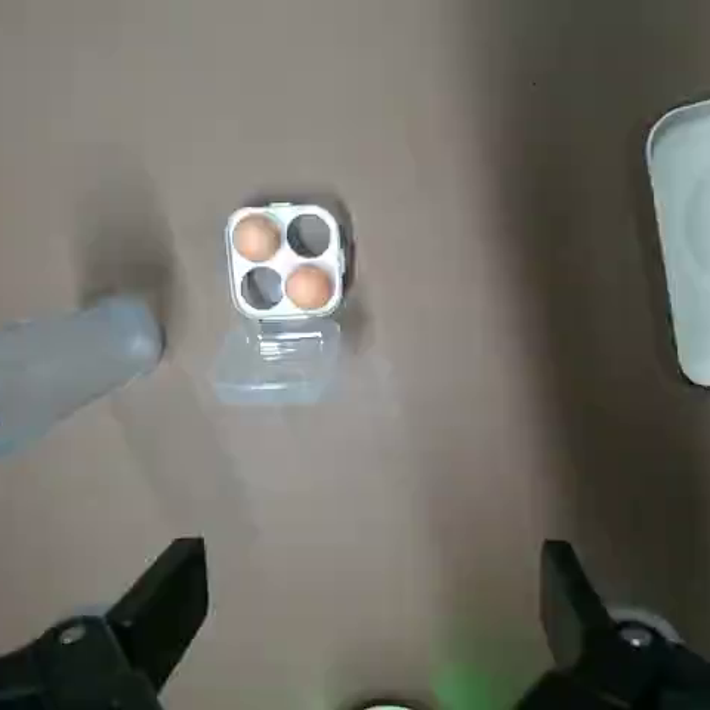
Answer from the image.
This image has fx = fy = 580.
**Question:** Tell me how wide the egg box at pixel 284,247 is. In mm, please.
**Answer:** 108 millimeters

